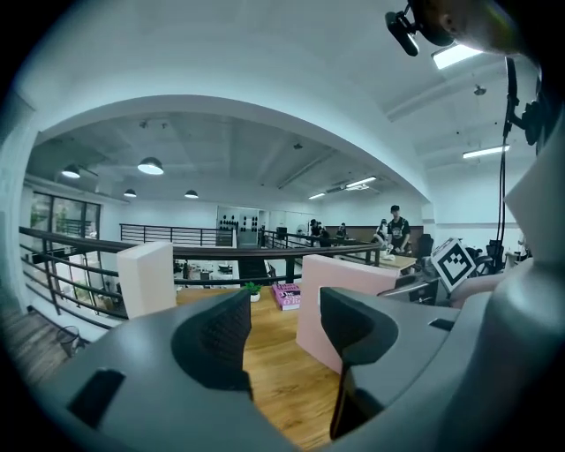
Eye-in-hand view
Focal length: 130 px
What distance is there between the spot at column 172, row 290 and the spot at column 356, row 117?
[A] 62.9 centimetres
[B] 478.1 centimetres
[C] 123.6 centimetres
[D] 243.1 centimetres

[D]

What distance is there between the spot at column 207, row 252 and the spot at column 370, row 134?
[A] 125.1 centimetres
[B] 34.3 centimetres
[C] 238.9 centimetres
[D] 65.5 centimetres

[C]

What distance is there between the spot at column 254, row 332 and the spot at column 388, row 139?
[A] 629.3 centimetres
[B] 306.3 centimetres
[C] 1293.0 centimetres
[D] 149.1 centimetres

[B]

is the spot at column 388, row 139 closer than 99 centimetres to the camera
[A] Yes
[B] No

[B]

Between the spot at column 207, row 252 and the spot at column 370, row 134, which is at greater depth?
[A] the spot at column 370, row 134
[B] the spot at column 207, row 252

[A]

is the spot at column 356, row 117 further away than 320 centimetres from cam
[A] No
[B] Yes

[A]

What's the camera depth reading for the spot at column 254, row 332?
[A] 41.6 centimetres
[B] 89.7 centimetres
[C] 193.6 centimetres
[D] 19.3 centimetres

[A]

